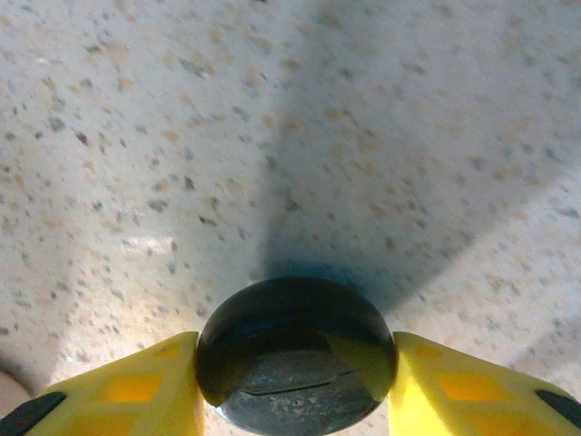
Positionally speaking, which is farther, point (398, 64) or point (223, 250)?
point (223, 250)

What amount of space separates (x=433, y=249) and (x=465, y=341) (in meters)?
0.037

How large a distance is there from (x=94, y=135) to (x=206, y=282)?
45 millimetres

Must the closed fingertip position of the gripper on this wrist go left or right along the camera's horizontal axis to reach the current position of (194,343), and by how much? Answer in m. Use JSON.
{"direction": "left", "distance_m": 0.025}

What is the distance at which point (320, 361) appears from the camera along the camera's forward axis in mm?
76

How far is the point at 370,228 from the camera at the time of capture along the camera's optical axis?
0.086 metres

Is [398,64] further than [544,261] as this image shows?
No

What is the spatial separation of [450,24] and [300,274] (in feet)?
0.210

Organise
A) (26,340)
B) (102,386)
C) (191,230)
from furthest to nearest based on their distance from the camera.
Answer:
(26,340), (191,230), (102,386)

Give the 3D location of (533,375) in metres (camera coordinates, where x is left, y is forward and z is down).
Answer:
(-0.077, 0.112, 0.049)

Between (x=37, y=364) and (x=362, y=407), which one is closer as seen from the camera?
(x=362, y=407)

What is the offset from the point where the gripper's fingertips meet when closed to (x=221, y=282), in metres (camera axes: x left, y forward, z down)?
(0.020, 0.003, -0.018)

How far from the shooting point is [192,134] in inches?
2.98

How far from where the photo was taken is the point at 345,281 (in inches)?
3.73

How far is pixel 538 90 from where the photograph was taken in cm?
7.0

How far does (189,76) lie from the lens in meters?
0.070

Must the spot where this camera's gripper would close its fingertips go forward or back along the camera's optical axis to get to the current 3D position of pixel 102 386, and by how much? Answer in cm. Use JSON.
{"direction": "back", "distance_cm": 2.5}

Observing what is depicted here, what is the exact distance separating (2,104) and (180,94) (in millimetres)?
38

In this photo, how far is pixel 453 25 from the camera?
2.55 inches

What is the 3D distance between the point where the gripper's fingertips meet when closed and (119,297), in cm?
5.2

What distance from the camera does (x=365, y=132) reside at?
75 mm

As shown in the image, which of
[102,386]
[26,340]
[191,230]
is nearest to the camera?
[102,386]

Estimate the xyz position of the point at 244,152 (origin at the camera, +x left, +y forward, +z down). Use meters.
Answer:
(0.010, 0.078, -0.015)

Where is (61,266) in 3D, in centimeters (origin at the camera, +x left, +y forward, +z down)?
(6.2, 9.4, 1.2)

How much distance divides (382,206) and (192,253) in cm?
4.9

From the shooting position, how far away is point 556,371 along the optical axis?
0.111 meters

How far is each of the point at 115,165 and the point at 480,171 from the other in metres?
0.082
